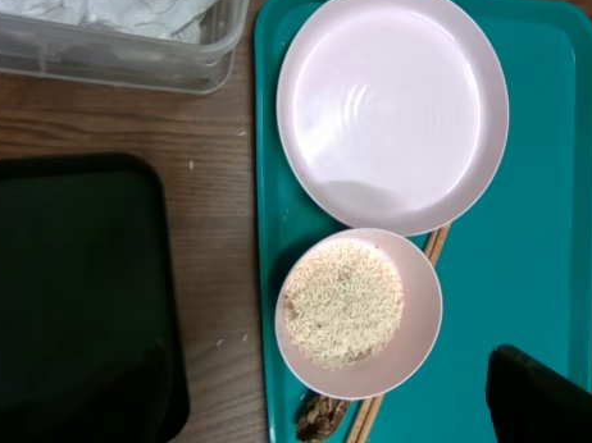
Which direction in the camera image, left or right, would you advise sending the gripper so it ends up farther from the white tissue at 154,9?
right
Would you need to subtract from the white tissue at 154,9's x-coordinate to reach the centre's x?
no
